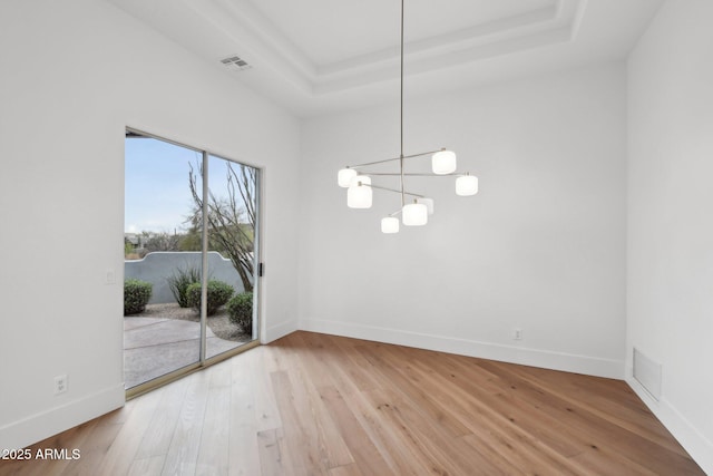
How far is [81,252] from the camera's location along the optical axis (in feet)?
7.79

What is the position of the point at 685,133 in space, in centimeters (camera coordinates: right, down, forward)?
(221, -70, 218)

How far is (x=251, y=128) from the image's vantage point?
13.0ft

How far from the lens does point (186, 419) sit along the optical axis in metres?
2.41

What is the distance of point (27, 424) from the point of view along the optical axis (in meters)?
2.07

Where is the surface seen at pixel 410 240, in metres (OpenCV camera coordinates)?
(0.69, 0.03, 4.14)

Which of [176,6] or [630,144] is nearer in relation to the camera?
[176,6]

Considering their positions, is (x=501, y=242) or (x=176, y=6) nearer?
(x=176, y=6)

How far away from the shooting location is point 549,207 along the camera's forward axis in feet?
11.3

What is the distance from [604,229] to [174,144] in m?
4.32

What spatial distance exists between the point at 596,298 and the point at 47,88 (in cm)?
489

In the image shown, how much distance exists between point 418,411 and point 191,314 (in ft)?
7.84

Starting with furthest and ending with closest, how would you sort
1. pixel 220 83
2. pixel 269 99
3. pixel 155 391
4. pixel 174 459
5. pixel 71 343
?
pixel 269 99 → pixel 220 83 → pixel 155 391 → pixel 71 343 → pixel 174 459

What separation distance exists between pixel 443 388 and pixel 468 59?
3259mm

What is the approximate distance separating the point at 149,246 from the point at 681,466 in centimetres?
415

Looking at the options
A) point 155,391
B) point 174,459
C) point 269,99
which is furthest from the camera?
point 269,99

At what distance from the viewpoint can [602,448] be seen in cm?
212

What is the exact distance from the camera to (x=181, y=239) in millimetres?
3225

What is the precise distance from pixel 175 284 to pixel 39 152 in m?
1.47

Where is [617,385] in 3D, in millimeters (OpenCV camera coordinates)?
(2437, 1372, 3029)

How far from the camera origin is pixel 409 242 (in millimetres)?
4145

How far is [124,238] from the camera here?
2.68m

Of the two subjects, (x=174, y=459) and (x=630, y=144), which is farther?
(x=630, y=144)
